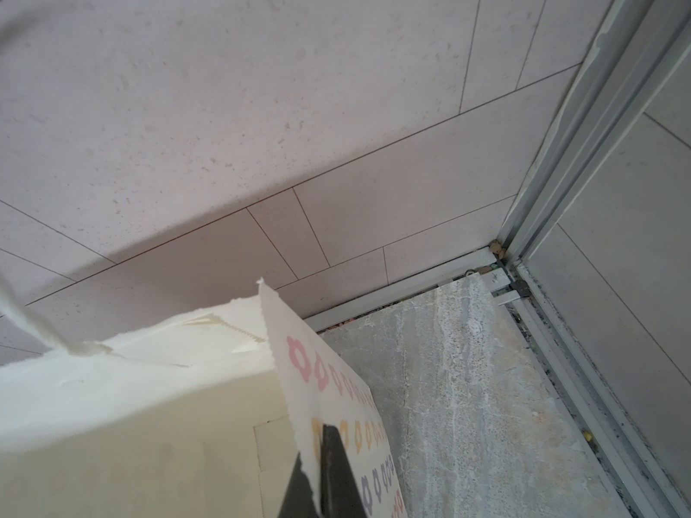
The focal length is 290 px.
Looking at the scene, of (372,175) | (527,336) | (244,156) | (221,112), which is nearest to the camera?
(221,112)

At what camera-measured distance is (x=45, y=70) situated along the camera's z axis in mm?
118

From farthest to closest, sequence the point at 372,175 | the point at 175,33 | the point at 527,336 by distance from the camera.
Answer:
the point at 527,336, the point at 372,175, the point at 175,33

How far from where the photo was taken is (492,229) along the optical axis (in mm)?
360

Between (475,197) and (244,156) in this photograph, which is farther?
(475,197)

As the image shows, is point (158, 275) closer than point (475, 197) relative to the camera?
Yes

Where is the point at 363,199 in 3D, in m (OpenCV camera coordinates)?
(0.013, -0.045, 0.249)

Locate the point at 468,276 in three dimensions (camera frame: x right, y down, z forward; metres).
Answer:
(0.143, 0.022, 0.358)

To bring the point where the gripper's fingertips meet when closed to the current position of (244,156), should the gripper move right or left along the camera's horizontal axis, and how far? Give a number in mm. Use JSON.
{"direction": "left", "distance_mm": 55}

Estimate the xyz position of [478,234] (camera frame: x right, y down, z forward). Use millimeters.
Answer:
(154, -24, 360)

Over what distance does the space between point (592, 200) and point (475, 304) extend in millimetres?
135

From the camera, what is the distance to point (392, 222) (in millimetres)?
288

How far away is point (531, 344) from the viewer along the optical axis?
336 mm

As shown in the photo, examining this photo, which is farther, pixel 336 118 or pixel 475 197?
pixel 475 197

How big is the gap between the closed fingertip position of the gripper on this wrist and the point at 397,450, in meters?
0.24

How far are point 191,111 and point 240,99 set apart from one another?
0.086ft

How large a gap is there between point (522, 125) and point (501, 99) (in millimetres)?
40

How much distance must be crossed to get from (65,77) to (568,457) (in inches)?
16.77

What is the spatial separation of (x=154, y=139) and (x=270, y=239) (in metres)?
0.11

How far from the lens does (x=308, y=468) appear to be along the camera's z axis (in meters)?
0.07

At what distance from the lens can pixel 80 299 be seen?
8.90 inches

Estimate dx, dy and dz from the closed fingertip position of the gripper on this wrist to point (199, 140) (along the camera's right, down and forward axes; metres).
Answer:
(-0.074, -0.120, 0.073)

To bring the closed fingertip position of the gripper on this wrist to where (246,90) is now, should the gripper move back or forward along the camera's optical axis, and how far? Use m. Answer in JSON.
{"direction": "forward", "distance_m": 0.063}

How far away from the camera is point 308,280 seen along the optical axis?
12.69 inches

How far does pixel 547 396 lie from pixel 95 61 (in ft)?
1.32

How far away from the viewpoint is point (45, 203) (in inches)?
6.23

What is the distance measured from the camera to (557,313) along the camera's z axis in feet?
1.18
